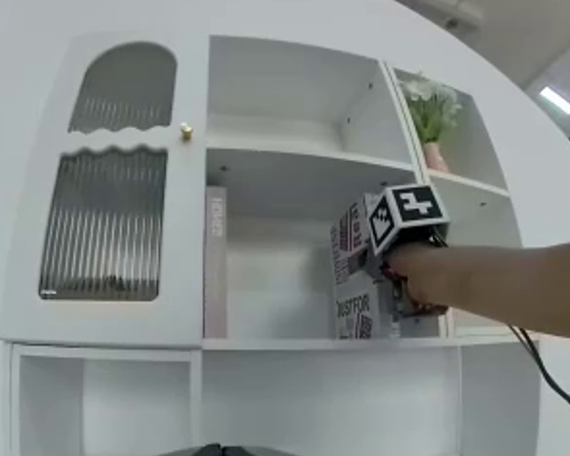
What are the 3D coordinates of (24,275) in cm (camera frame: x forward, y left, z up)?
(30.0, 35.5, -4.6)

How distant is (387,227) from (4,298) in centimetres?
52.4

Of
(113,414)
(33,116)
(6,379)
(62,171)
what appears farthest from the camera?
(33,116)

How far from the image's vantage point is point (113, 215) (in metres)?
0.375

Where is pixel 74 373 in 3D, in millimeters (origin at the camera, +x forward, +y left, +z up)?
(422, 408, -272)

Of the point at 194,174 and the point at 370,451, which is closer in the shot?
the point at 194,174

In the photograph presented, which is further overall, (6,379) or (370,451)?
(370,451)

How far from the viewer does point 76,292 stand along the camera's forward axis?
0.317m

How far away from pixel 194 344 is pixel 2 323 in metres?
0.277

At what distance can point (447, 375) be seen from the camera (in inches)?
26.64

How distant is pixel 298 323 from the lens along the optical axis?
62.3cm

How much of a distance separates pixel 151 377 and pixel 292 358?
12.22 inches

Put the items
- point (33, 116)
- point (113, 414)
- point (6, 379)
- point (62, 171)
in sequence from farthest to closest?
point (33, 116) > point (113, 414) > point (62, 171) > point (6, 379)

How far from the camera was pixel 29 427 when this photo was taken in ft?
0.813

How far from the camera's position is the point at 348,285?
563 millimetres

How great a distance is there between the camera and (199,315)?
0.346 m

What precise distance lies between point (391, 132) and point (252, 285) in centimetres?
44.5

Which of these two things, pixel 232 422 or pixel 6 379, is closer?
pixel 6 379

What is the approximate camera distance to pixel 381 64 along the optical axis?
686 mm

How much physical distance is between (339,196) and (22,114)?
90.4 cm

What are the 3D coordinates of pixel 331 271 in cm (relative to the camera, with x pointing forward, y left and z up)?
(69.4, -11.0, -9.9)

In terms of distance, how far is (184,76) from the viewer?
1.656 ft

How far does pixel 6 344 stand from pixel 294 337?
1.777 feet
